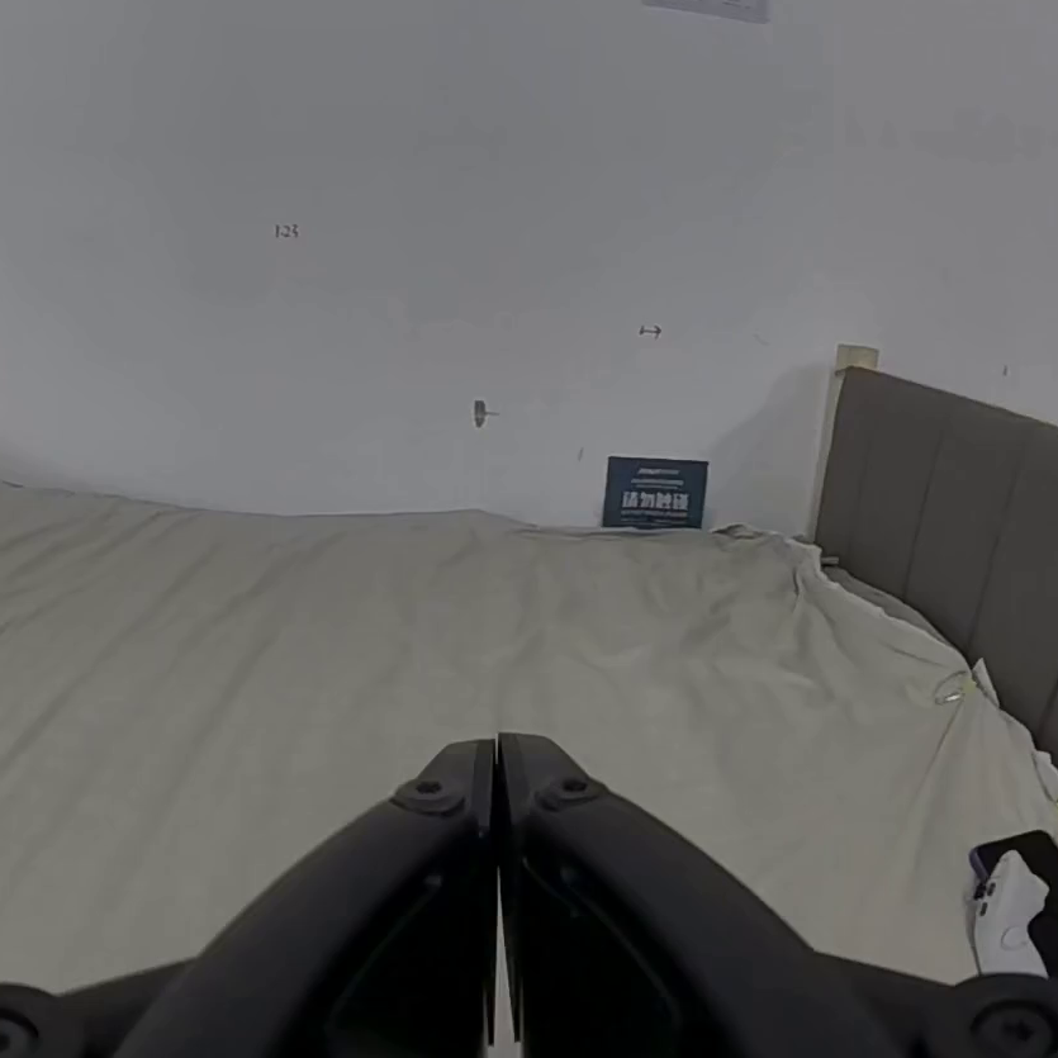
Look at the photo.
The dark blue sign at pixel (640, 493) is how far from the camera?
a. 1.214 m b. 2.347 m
a
